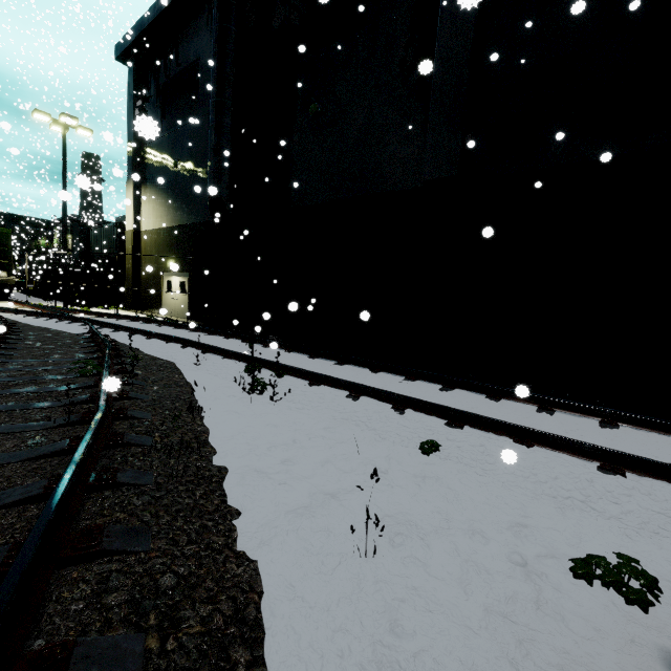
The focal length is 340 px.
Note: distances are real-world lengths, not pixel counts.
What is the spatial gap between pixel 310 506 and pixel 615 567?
2.09 m

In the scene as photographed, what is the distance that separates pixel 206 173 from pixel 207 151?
101cm

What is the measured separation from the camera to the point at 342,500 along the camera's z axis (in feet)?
9.49

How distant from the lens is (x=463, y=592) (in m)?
2.05

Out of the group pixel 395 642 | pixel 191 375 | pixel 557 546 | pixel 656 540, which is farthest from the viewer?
pixel 191 375

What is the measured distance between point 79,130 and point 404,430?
23.8 metres

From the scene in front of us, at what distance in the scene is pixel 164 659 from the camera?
1489 mm

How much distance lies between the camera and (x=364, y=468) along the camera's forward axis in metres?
3.50

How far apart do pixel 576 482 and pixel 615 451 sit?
29.1 inches

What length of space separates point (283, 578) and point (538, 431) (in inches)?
138

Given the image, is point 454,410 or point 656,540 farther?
point 454,410

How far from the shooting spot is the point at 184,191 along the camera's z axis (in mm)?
17578

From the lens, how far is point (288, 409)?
16.8 ft

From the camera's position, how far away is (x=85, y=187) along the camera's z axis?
3.85 metres

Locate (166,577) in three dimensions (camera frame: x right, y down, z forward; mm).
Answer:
(-966, 1379, 1915)

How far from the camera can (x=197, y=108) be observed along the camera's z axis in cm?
1673

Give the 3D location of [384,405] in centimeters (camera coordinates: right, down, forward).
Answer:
(77, 110, 527)

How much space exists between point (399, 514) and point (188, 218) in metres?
18.4

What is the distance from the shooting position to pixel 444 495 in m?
3.10

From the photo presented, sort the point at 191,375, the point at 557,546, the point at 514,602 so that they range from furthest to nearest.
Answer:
the point at 191,375
the point at 557,546
the point at 514,602

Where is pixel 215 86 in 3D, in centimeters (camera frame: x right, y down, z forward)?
(-435, -903, 1216)

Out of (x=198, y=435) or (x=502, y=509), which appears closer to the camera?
(x=502, y=509)
